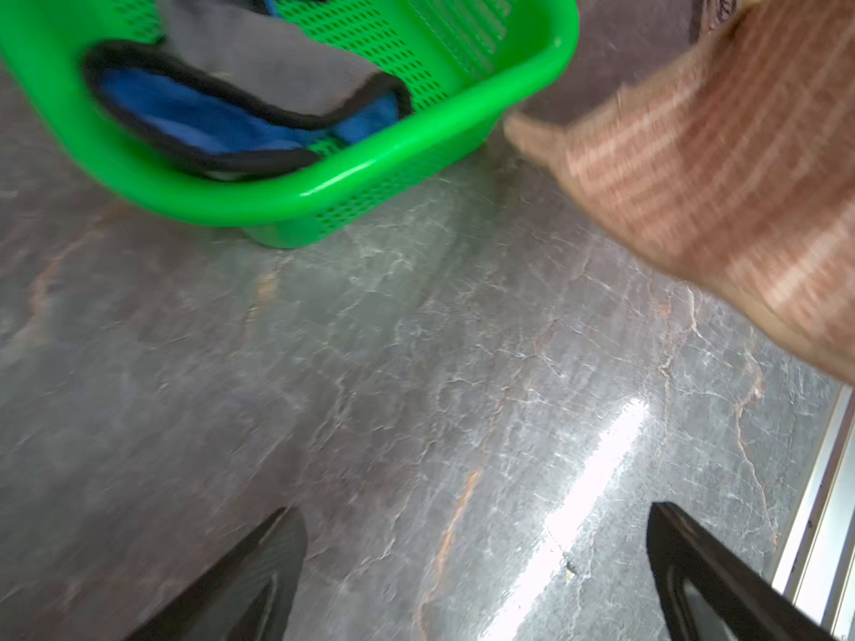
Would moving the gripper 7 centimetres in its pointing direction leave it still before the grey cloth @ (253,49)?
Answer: yes
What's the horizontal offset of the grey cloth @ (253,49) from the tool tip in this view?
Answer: left: 113 millimetres
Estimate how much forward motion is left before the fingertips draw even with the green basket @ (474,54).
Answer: 272 millimetres
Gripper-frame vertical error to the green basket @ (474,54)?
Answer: up: 133 millimetres
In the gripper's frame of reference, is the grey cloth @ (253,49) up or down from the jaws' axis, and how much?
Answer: up: 119 millimetres
